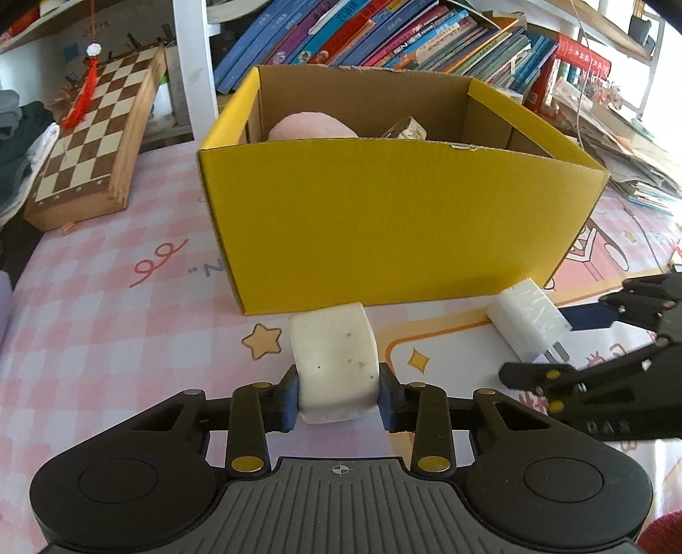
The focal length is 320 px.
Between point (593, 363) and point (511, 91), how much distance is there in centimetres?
50.7

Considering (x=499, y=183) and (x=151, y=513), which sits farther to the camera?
(x=499, y=183)

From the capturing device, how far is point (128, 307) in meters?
0.20

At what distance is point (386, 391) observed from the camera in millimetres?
107

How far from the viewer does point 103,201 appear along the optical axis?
251 mm

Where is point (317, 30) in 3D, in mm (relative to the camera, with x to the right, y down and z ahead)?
(-37, -397, 356)

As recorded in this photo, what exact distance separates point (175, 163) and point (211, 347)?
0.28m

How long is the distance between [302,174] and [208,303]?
12.3cm

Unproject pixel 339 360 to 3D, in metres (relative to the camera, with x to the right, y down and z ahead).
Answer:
(-0.001, 0.029, 0.133)

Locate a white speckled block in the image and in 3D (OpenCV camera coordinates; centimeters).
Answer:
(335,360), at (-0.3, 2.9, 13.3)

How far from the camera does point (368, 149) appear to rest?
123 mm

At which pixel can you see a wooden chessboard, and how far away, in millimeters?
(98,144), 246 millimeters

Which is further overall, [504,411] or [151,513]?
[504,411]

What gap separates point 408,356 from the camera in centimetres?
18.9

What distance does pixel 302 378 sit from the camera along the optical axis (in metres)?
0.13

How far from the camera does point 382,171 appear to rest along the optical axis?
0.432 ft

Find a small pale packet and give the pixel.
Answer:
[405,127]

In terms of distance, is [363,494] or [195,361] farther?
[195,361]

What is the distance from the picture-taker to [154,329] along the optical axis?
191 millimetres

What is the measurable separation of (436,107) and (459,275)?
0.21 meters

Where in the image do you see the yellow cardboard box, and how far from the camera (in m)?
[396,222], 0.157 m
